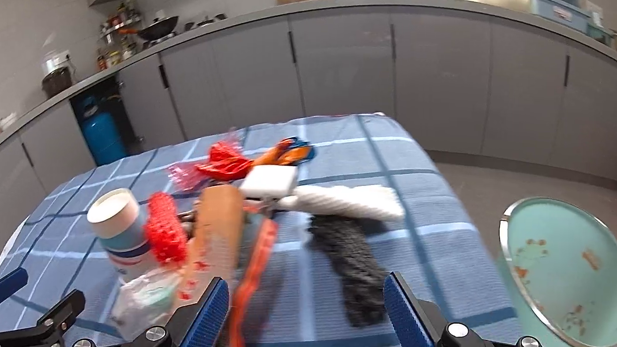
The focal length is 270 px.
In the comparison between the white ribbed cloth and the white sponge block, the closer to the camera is the white ribbed cloth.
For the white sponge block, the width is 6 centimetres.
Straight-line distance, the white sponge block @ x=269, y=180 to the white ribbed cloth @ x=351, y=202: 11 centimetres.
